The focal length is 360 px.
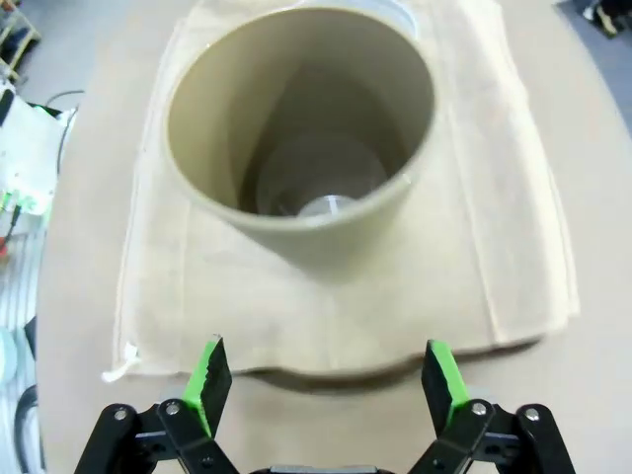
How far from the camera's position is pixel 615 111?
25.6cm

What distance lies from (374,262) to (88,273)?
249 mm

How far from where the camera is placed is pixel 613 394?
0.193 meters

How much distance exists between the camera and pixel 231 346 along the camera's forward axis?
0.780ft

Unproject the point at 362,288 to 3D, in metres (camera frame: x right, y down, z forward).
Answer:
(0.028, 0.029, 0.236)

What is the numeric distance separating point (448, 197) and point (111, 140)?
1.065ft

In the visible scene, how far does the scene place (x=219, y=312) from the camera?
0.803 ft

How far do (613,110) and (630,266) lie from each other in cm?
16.5

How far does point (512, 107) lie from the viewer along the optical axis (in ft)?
0.866

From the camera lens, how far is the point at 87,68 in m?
1.638

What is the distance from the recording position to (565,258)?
9.00 inches

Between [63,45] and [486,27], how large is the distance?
9.125 feet

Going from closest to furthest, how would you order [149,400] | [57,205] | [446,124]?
1. [149,400]
2. [446,124]
3. [57,205]

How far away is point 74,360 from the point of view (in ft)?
0.840

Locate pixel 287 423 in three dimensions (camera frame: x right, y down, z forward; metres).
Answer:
(-0.022, 0.122, 0.225)

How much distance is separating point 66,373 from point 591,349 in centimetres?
43.8

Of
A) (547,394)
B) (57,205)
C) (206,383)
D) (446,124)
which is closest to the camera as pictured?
(206,383)

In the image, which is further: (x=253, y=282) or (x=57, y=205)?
(x=57, y=205)

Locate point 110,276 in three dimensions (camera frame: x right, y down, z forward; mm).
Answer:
(-182, 26, 273)

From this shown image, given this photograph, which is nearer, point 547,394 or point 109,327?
point 547,394

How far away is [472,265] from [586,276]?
0.101 m

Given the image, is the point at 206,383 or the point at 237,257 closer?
the point at 206,383

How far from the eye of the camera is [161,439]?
0.278 feet
